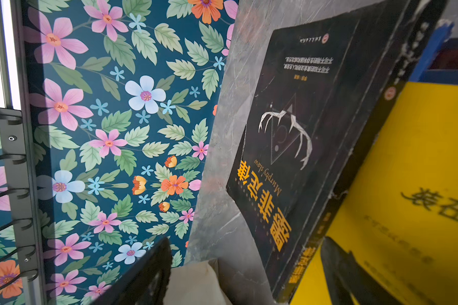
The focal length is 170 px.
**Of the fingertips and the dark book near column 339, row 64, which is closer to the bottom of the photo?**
The fingertips are nearer the bottom of the photo than the dark book near column 339, row 64.

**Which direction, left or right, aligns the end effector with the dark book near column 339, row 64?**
Easy: right.

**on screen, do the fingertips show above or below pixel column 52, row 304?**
In the picture, the fingertips are above pixel column 52, row 304.

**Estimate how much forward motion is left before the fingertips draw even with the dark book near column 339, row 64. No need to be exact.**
Around 6 centimeters forward.

